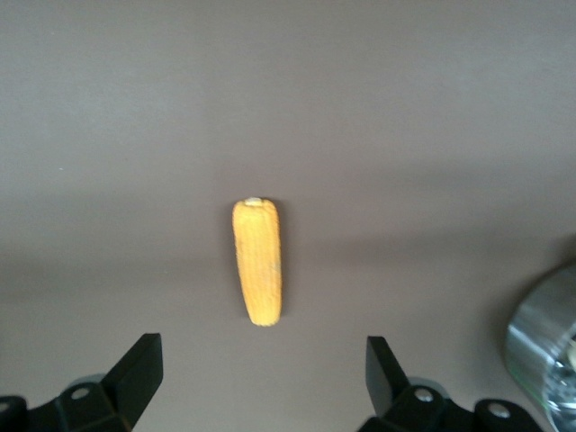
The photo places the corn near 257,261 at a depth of 39.1 centimeters.
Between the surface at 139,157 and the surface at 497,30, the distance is 41.7 centimeters.
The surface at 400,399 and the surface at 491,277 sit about 40.1 centimeters from each other.
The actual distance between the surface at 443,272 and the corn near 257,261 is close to 23.4 centimeters.
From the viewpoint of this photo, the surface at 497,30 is 36.4 centimeters away.
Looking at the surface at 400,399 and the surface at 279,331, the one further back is the surface at 279,331.
